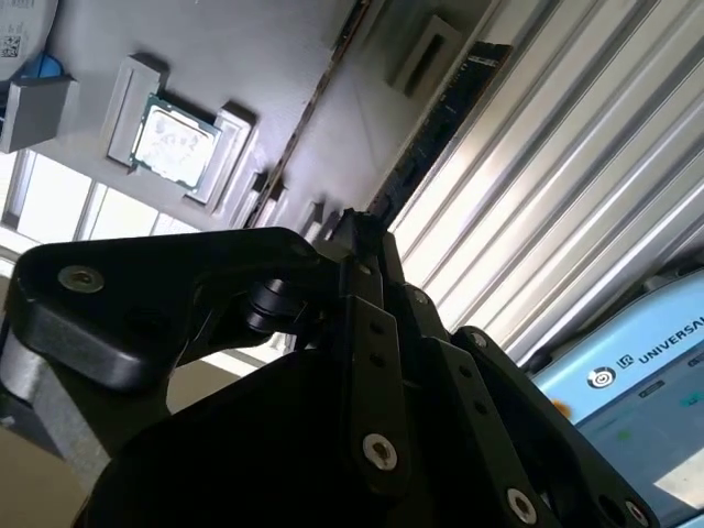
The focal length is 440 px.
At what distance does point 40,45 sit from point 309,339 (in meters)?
0.20

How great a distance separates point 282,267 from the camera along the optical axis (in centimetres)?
9.8

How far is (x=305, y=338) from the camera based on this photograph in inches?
4.29

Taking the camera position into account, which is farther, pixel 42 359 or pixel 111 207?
pixel 111 207

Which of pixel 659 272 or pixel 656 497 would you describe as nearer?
pixel 659 272

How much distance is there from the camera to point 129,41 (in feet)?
0.68

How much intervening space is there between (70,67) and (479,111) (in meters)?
0.21

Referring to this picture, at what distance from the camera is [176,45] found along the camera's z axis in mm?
208

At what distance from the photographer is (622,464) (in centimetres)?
32.6

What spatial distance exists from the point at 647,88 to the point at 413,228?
0.466 ft

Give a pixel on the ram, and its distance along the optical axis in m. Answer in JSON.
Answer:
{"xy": [440, 122], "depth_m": 0.146}

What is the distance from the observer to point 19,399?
75 millimetres

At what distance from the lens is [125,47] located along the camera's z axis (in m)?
0.21

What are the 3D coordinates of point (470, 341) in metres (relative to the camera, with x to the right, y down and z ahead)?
(0.031, 0.020, 0.112)

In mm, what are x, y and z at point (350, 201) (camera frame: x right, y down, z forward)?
(0, -35, 248)

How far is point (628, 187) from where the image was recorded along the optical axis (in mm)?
251

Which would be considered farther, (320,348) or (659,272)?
(659,272)

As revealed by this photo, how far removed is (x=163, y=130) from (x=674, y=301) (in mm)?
299
